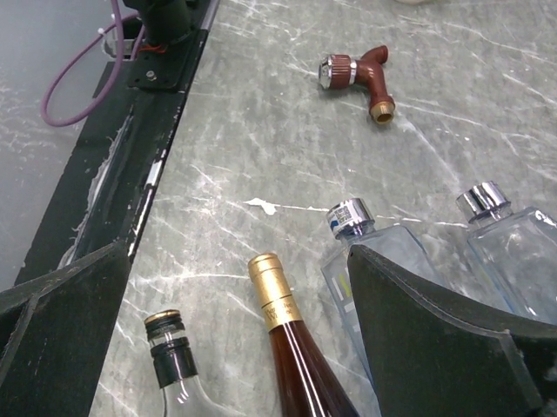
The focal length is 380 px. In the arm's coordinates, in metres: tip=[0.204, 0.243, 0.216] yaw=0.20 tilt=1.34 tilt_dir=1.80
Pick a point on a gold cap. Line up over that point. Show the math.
Gold cap: at (265, 265)
Spot straight below the gripper: (271, 325)
Offset right in the image ≈ -0.004 m
Offset up in the image ≈ 0.049 m
Image right, in the arm's axes = (cos(yaw), sin(yaw)) = (cos(0.20), sin(0.20)) = (0.980, 0.199)
Image up, in the arm's axes = (-sin(yaw), cos(yaw)) = (-0.199, 0.980)
Move = offset right × image right + offset up × image up = -0.004 × (0.980, 0.199) + 0.049 × (-0.199, 0.980) = (-0.014, 0.047) m
New position = tip + move = (0.204, 0.243) + (-0.014, 0.047) = (0.190, 0.290) m
Length of the move = √((-0.014)² + 0.047²) = 0.049 m
Lined up before the move (within 0.02 m)? 0.049 ≥ 0.02, so no
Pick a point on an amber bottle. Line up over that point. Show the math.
Amber bottle: at (312, 391)
Spot straight below the gripper: (271, 325)
Offset right in the image ≈ 0.027 m
Offset up in the image ≈ -0.046 m
Image right, in the arm's axes = (cos(yaw), sin(yaw)) = (cos(0.20), sin(0.20)) = (0.980, 0.199)
Image up, in the arm's axes = (-sin(yaw), cos(yaw)) = (-0.199, 0.980)
Move = offset right × image right + offset up × image up = 0.027 × (0.980, 0.199) + (-0.046) × (-0.199, 0.980) = (0.036, -0.040) m
New position = tip + move = (0.204, 0.243) + (0.036, -0.040) = (0.240, 0.203) m
Length of the move = √(0.036² + (-0.040)²) = 0.054 m
Lined up before the move (within 0.02 m)? 0.054 ≥ 0.02, so no
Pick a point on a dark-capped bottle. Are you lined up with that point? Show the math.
Dark-capped bottle: at (171, 343)
Spot straight below the gripper: (271, 325)
Offset right in the image ≈ -0.072 m
Offset up in the image ≈ -0.015 m
Image right, in the arm's axes = (cos(yaw), sin(yaw)) = (cos(0.20), sin(0.20)) = (0.980, 0.199)
Image up, in the arm's axes = (-sin(yaw), cos(yaw)) = (-0.199, 0.980)
Move = offset right × image right + offset up × image up = -0.072 × (0.980, 0.199) + (-0.015) × (-0.199, 0.980) = (-0.068, -0.029) m
New position = tip + move = (0.204, 0.243) + (-0.068, -0.029) = (0.136, 0.214) m
Length of the move = √((-0.068)² + (-0.029)²) = 0.074 m
Lined up (within 0.02 m)? 0.074 ≥ 0.02, so no
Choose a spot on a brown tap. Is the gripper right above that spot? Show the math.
Brown tap: at (345, 71)
Spot straight below the gripper: (271, 325)
Offset right in the image ≈ 0.086 m
Offset up in the image ≈ 0.273 m
Image right, in the arm's axes = (cos(yaw), sin(yaw)) = (cos(0.20), sin(0.20)) = (0.980, 0.199)
Image up, in the arm's axes = (-sin(yaw), cos(yaw)) = (-0.199, 0.980)
Move = offset right × image right + offset up × image up = 0.086 × (0.980, 0.199) + 0.273 × (-0.199, 0.980) = (0.030, 0.285) m
New position = tip + move = (0.204, 0.243) + (0.030, 0.285) = (0.234, 0.528) m
Length of the move = √(0.030² + 0.285²) = 0.287 m
Lined up (within 0.02 m)? 0.287 ≥ 0.02, so no
